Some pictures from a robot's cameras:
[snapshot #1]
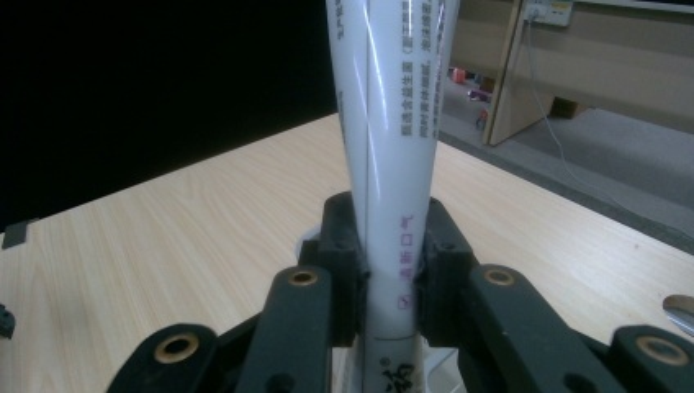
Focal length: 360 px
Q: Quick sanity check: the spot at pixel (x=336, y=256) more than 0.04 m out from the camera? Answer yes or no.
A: yes
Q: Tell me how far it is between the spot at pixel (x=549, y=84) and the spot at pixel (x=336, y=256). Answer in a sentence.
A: It comes to 1.764 m.
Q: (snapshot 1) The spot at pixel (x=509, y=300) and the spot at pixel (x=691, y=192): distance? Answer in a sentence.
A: I get 1.985 m.
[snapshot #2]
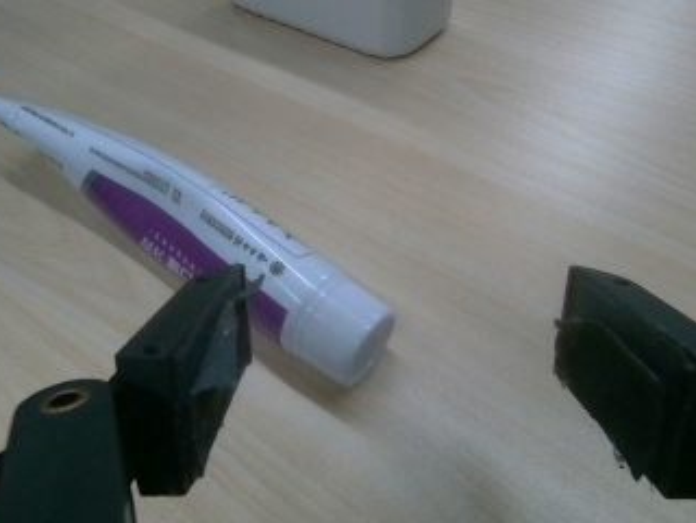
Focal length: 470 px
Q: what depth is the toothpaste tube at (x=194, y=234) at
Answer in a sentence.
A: That's 0.158 m.
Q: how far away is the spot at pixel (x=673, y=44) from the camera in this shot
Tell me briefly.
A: Maybe 0.268 m.
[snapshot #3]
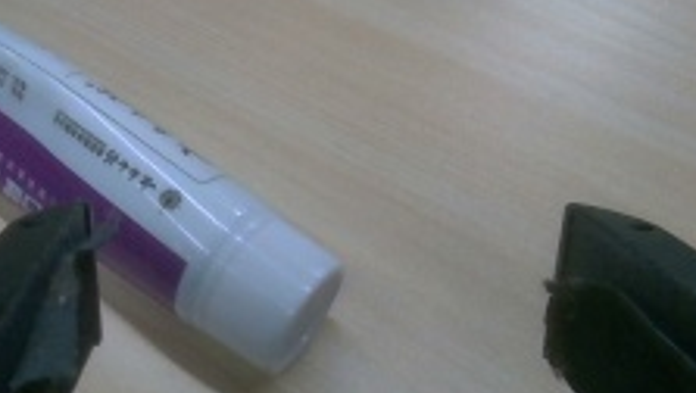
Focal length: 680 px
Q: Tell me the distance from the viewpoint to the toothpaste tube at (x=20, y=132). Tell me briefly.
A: Estimated at 0.147 m.
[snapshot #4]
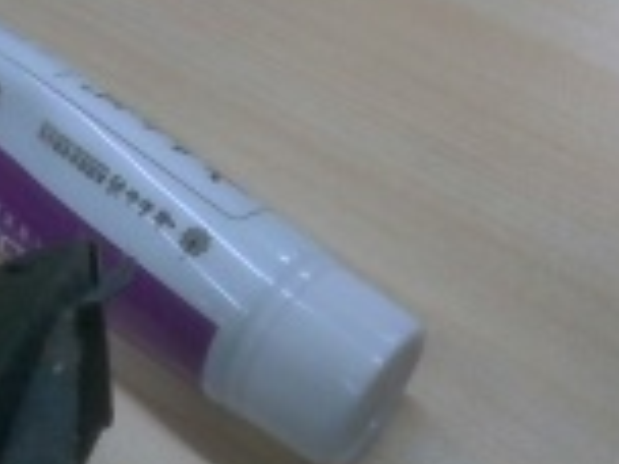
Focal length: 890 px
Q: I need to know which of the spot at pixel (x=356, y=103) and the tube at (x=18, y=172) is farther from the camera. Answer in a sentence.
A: The spot at pixel (x=356, y=103) is farther.
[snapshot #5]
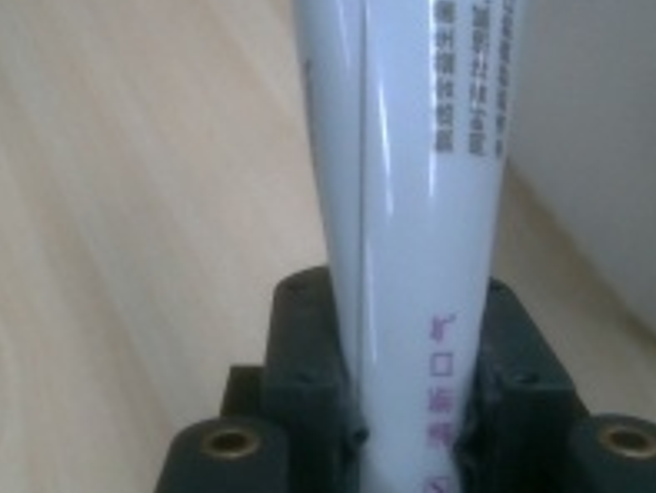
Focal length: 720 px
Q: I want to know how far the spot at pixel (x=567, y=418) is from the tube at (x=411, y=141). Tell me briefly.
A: roughly 0.033 m
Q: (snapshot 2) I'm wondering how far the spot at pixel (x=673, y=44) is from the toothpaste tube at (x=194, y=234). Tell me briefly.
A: About 0.288 m.
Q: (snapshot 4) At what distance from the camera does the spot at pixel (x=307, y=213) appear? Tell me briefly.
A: 0.175 m from the camera.
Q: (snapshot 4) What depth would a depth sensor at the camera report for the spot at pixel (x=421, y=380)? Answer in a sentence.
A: The depth is 0.154 m.
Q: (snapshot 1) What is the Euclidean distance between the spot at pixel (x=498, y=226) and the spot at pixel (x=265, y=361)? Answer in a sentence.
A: It comes to 0.396 m.
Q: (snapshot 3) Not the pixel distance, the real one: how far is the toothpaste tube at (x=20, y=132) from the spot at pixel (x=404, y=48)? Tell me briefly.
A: 0.116 m
